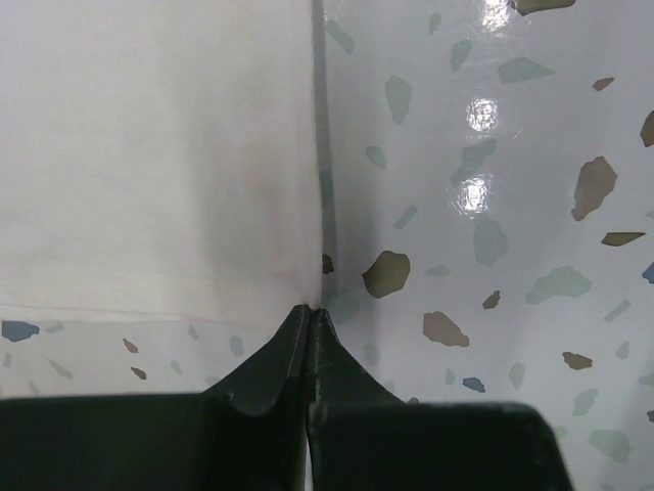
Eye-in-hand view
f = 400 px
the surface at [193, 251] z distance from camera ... 155 millimetres
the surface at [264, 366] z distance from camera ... 89 millimetres
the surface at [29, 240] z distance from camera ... 162 millimetres
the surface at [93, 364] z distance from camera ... 191 millimetres
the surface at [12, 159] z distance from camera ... 146 millimetres
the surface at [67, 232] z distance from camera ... 158 millimetres
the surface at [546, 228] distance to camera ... 135 millimetres
